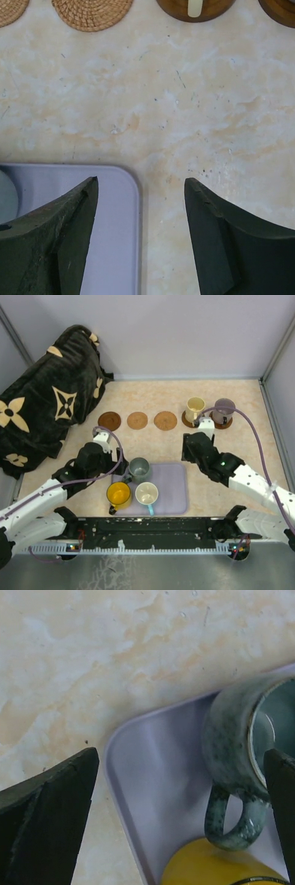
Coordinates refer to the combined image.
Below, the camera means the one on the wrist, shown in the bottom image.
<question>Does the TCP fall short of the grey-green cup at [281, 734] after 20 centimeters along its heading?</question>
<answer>no</answer>
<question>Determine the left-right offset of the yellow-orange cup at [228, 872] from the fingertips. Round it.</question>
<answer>right 3 centimeters</answer>
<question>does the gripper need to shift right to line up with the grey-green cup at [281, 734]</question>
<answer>yes</answer>
